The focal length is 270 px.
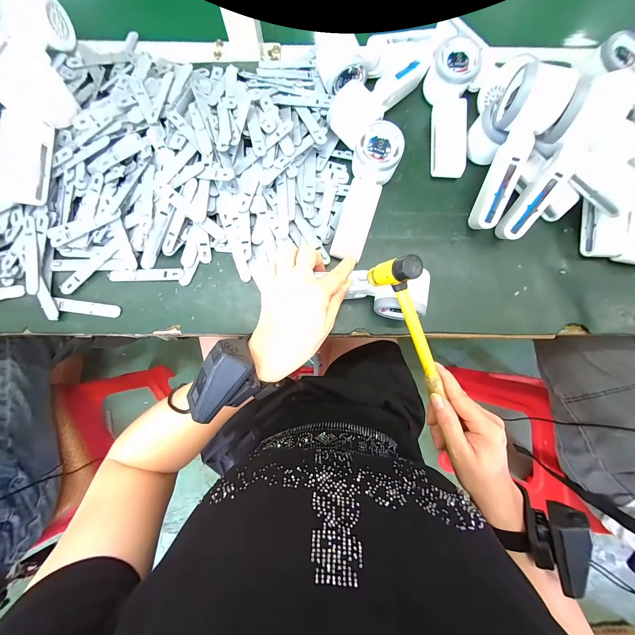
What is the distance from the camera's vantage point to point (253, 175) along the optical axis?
0.342 m

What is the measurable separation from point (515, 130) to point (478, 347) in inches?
38.55

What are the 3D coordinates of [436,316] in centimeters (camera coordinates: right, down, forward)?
(16.0, -0.2, 36.0)

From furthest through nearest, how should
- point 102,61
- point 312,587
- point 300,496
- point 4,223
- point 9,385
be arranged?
point 9,385, point 102,61, point 4,223, point 300,496, point 312,587

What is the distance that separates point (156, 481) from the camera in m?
0.259

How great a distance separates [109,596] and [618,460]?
695 millimetres

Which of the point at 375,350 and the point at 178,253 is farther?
the point at 375,350

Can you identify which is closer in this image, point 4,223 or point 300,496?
point 300,496

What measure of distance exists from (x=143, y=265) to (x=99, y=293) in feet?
0.217

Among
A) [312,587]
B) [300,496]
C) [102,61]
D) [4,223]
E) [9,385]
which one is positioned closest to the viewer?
[312,587]

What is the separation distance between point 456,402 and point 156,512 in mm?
309

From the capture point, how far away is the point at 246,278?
344 mm

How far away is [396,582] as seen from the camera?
16.1 centimetres

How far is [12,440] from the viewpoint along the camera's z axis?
17.48 inches

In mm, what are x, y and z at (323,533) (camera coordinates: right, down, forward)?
(4, 144, 178)

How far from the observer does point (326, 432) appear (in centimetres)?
32.2

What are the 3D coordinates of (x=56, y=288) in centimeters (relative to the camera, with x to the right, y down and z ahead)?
(-32.9, -3.6, 33.7)

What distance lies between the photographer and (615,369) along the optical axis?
420 mm

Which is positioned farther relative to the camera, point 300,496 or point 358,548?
point 300,496

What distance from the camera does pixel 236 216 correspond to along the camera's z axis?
1.117ft

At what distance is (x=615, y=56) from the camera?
34.9 cm

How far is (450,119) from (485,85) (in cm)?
7.9

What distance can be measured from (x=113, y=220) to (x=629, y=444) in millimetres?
833
